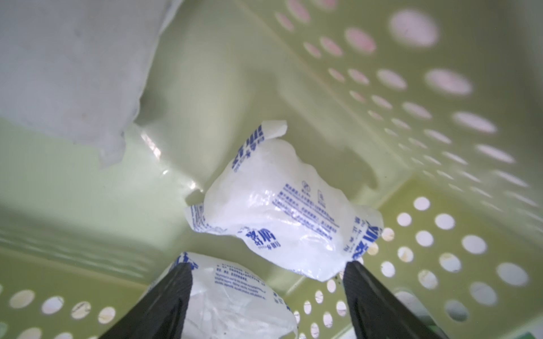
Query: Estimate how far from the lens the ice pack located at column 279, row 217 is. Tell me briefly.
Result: The camera is 0.096 m from the ice pack located at column 279, row 217.
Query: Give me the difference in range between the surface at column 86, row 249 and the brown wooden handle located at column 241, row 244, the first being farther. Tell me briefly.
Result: I can't find the brown wooden handle in this picture.
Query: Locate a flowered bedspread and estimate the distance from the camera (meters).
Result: I can't tell, because I don't see any flowered bedspread.
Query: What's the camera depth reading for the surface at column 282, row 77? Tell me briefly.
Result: About 0.100 m from the camera.
